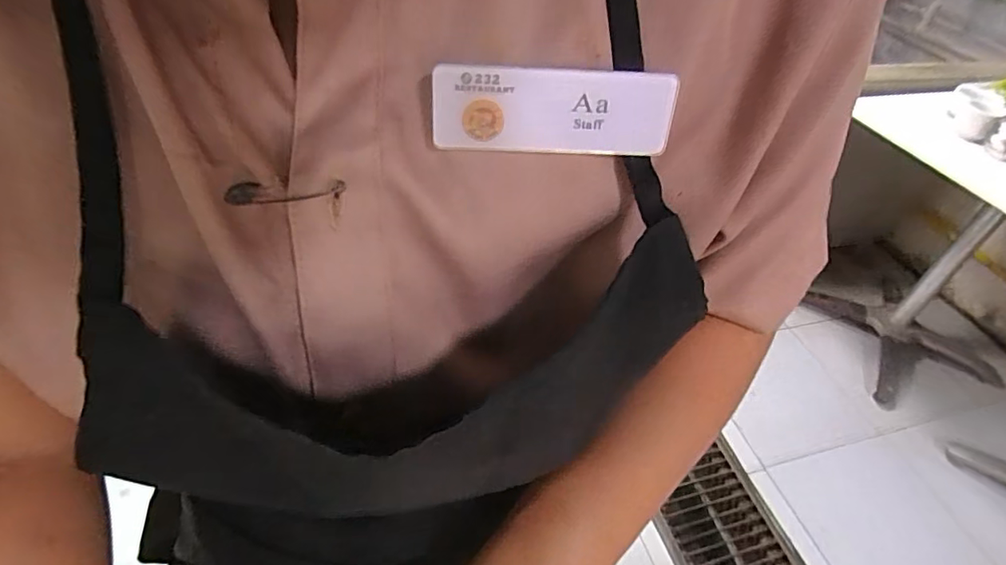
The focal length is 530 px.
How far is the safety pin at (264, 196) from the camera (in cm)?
16.7
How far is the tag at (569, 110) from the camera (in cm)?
16.7
